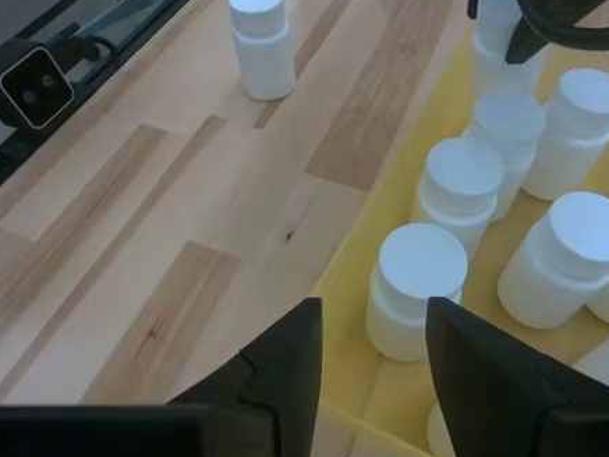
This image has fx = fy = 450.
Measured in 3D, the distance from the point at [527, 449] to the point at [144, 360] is 0.215 metres.
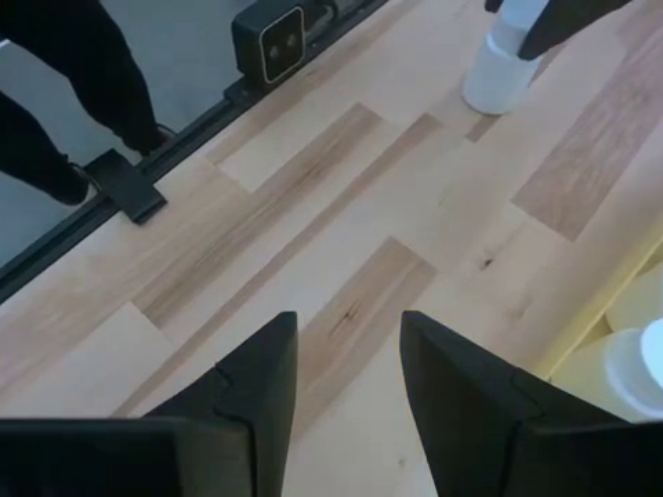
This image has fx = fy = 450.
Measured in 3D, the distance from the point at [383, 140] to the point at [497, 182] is 0.083 metres.
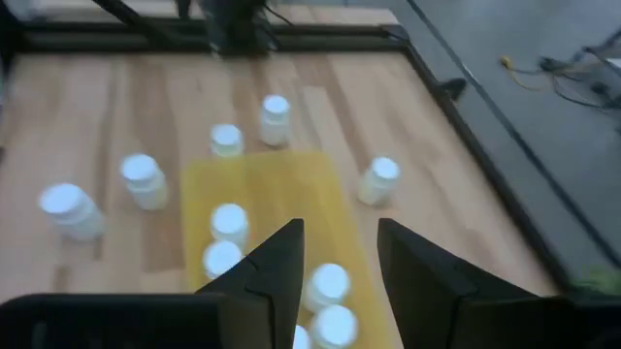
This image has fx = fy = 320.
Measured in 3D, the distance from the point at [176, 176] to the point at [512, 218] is 0.519 metres.
